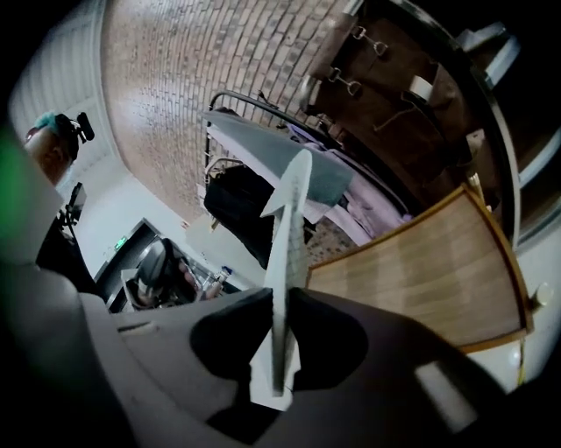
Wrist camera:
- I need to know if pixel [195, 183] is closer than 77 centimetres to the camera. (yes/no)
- no
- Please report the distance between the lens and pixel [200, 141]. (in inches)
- Roughly 35.8 inches from the viewpoint.
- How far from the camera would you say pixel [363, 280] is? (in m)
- It's about 0.318 metres away.
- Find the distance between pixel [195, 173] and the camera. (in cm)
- That's 123.6 centimetres.
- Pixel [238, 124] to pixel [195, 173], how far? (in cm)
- 128.4 centimetres
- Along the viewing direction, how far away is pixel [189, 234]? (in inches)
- 61.7 inches.
